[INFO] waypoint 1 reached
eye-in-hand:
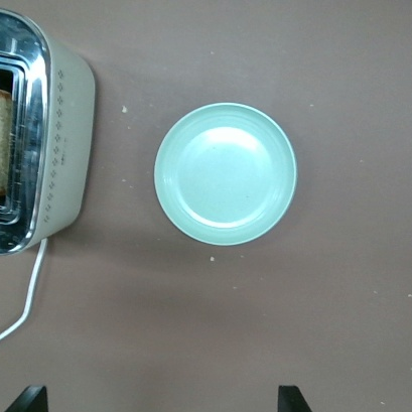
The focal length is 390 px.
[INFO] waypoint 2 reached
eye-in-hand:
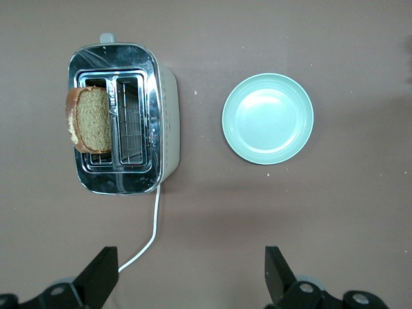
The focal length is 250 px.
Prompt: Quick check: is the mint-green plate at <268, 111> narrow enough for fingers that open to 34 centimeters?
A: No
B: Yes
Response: B

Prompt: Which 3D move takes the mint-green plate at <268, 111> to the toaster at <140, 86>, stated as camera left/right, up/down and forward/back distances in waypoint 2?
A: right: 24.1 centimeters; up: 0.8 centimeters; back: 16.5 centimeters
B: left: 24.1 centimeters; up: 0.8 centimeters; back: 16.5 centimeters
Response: B

